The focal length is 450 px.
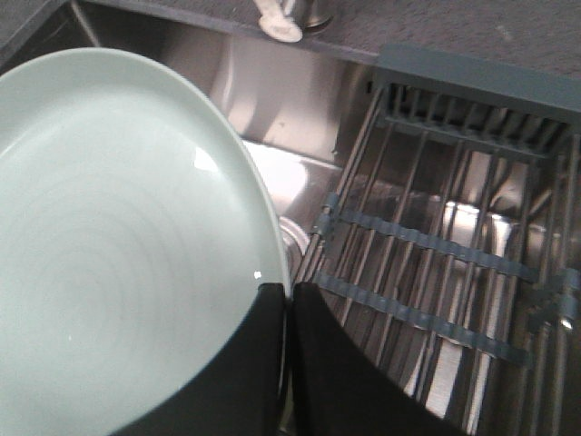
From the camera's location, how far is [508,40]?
17.00 inches

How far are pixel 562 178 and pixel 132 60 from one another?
38.7cm

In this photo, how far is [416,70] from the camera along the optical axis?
0.422m

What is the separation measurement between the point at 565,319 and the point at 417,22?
1.009 feet

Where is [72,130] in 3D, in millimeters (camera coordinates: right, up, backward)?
(-89, 31, -186)

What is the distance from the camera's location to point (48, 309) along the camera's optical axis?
0.567 feet

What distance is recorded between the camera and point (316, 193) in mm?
607

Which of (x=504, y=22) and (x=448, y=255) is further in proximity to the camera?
(x=504, y=22)

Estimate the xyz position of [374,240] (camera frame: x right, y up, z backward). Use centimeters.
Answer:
(8.0, -3.4, -42.2)

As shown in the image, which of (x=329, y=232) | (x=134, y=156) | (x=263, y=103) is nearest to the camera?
(x=134, y=156)

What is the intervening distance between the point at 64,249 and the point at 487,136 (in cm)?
40.9

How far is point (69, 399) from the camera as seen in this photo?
0.525ft

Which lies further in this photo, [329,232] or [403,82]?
[403,82]

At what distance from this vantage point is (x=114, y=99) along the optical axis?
17.9 cm

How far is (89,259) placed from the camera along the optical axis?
173 mm

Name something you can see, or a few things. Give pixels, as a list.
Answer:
- drying rack (454, 228)

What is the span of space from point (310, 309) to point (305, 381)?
2.4cm

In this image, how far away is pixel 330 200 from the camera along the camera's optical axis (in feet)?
1.239
